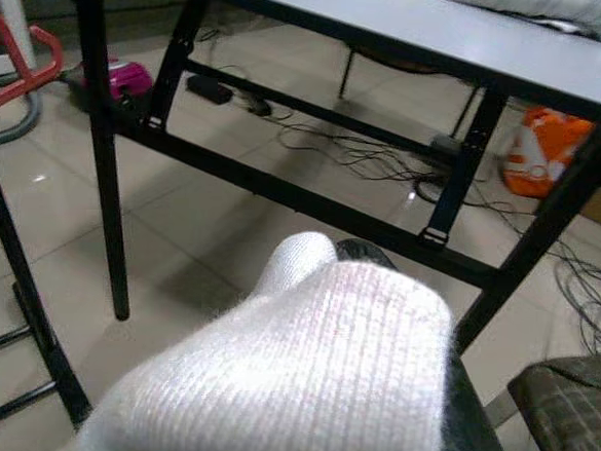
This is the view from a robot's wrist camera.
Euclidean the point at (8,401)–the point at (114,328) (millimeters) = 195
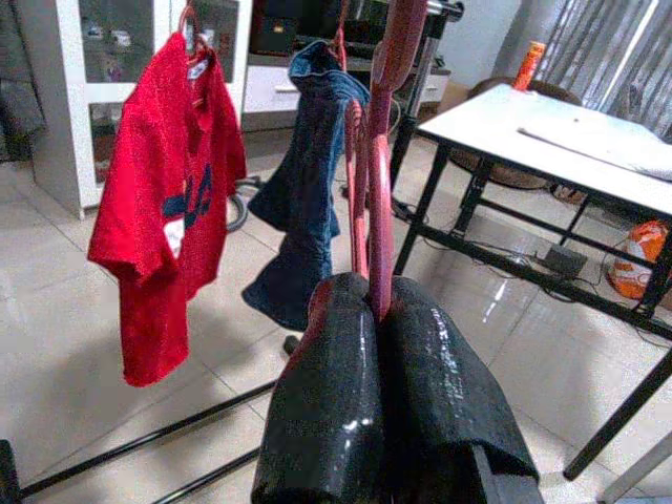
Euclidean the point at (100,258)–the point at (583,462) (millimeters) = 1081
